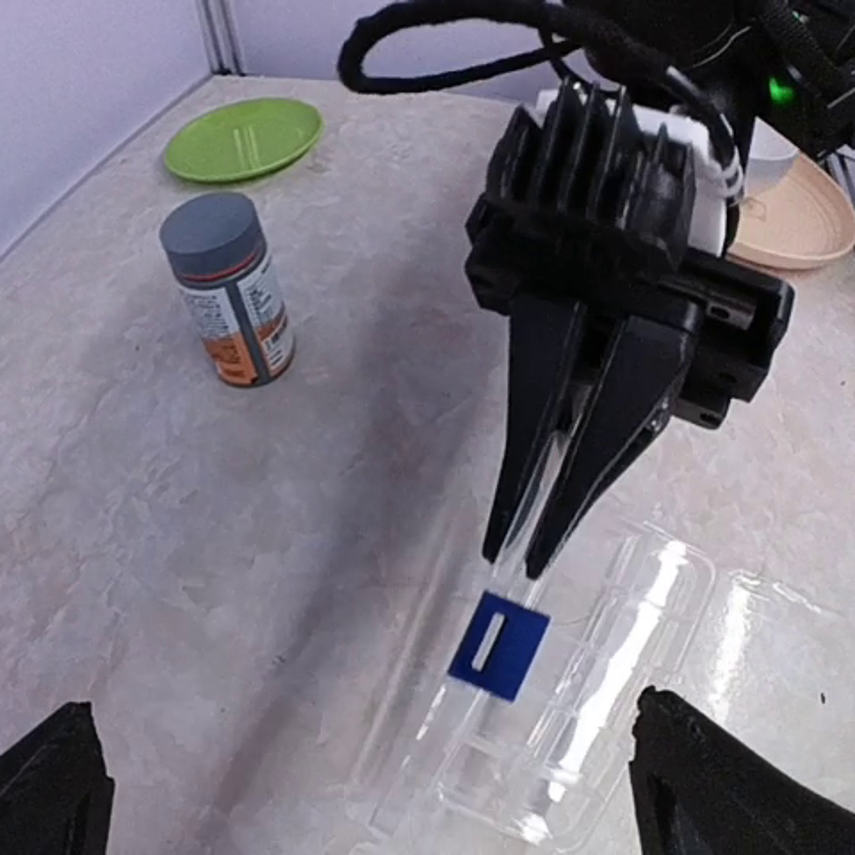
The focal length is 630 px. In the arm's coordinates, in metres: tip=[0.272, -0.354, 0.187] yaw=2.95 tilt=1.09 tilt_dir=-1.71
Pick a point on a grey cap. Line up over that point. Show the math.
Grey cap: at (212, 232)
Spot straight below the gripper: (409, 793)
Error right in the picture ≈ -0.077 m
Error up in the picture ≈ 0.237 m
Picture right, in the arm's axes = (cos(yaw), sin(yaw)) = (cos(2.95), sin(2.95)) = (-0.982, 0.190)
Picture up, in the arm's axes = (-sin(yaw), cos(yaw)) = (-0.190, -0.982)
Move = error right * picture right + error up * picture up = -0.077 * (-0.982, 0.190) + 0.237 * (-0.190, -0.982) = (0.031, -0.247) m
New position = tip + move = (0.272, -0.354) + (0.031, -0.247) = (0.303, -0.601) m
Distance to move = sqrt(0.031^2 + (-0.247)^2) = 0.249 m
Lined up already (within 0.02 m)? 0.249 >= 0.02, so no
